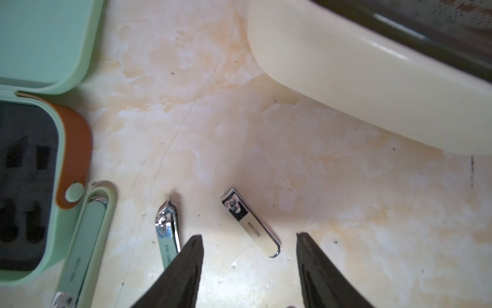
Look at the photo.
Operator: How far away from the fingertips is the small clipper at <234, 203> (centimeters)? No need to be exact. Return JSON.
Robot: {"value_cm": 4}
